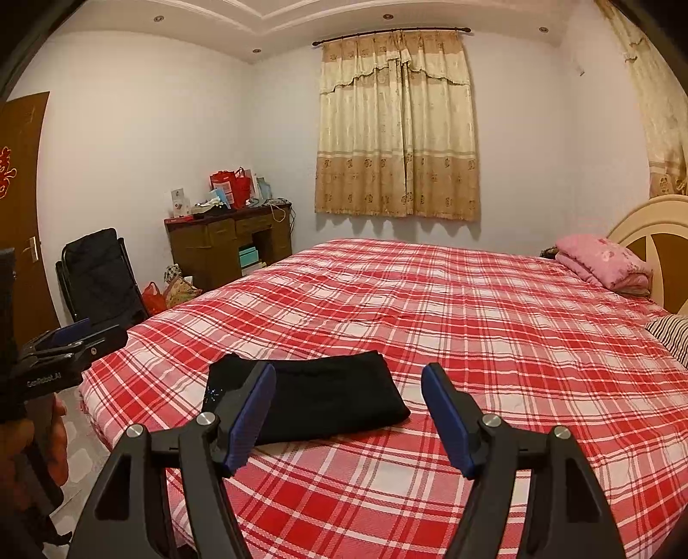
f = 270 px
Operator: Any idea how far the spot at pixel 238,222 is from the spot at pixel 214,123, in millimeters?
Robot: 1226 millimeters
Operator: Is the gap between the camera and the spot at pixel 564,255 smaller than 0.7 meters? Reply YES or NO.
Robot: NO
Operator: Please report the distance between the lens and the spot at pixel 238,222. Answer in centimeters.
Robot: 197.9 centimeters
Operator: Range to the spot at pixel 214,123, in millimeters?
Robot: 2001 millimeters
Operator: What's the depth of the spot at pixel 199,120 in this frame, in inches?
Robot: 71.9 inches
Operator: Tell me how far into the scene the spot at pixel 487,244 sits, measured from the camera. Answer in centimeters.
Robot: 203.6 centimeters
